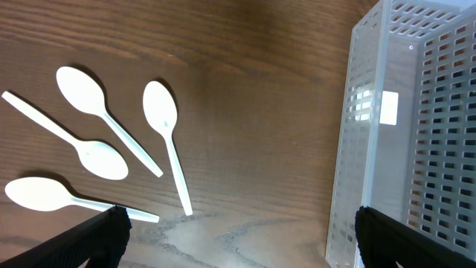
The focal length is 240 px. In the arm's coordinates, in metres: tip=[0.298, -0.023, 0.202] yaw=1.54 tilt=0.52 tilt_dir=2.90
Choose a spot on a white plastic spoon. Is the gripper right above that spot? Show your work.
White plastic spoon: pixel (82, 90)
Spot straight below the gripper: (218, 169)
Offset right in the picture ≈ -0.164 m
Offset up in the picture ≈ 0.094 m
Picture right, in the arm's axes = (cos(yaw), sin(yaw)) = (cos(1.54), sin(1.54)) = (0.031, 1.000)
Picture up, in the arm's axes = (-sin(yaw), cos(yaw)) = (-1.000, 0.031)
Move = offset right × picture right + offset up × picture up = -0.164 × (0.031, 1.000) + 0.094 × (-1.000, 0.031) = (-0.099, -0.161) m
New position = tip + move = (0.298, -0.023) + (-0.099, -0.161) = (0.199, -0.184) m
Distance to move = √((-0.099)² + (-0.161)²) = 0.189 m
Lined up (within 0.02 m)? 0.189 ≥ 0.02, so no
